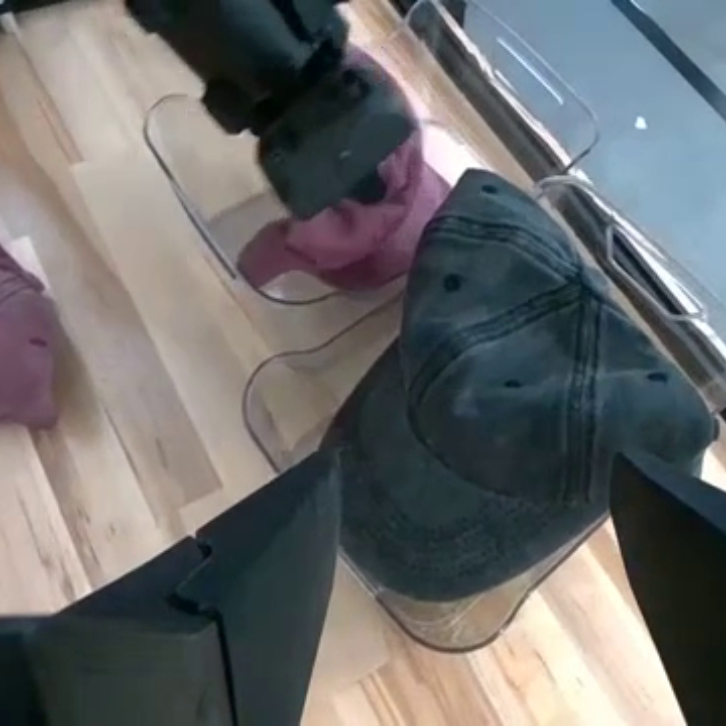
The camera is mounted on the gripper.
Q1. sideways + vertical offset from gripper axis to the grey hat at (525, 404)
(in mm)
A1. Right 33 mm, then down 64 mm

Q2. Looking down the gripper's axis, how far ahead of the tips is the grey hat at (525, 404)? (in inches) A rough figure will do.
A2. 7 in

